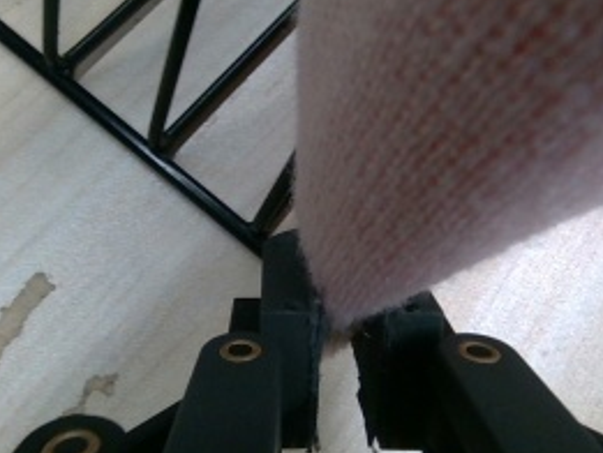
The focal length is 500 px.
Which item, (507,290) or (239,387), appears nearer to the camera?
(239,387)

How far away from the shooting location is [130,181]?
4.78 inches

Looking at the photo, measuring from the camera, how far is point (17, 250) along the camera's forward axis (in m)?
0.115

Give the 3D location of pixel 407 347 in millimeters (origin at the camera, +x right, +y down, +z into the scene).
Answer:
(16, 19, 78)

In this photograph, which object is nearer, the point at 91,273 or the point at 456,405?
the point at 456,405

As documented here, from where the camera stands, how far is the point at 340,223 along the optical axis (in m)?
0.072

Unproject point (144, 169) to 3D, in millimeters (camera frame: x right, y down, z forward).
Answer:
(-39, -14, 122)

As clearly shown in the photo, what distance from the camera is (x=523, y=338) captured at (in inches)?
4.96

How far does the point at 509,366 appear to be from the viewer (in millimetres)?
70

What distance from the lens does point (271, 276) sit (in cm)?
8.6

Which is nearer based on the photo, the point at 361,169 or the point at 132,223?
the point at 361,169

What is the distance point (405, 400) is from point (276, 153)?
0.071 metres

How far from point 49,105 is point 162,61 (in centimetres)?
3.0

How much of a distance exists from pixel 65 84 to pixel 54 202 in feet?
0.096

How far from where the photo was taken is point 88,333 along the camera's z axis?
0.113 metres

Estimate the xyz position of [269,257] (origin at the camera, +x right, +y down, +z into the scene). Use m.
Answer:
(-0.006, 0.006, 0.092)

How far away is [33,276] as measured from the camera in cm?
11.4

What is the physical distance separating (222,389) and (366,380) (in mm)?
30

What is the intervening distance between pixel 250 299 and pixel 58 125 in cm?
7.1

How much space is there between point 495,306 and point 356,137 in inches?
3.25

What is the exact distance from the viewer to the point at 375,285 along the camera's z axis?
7.6 cm
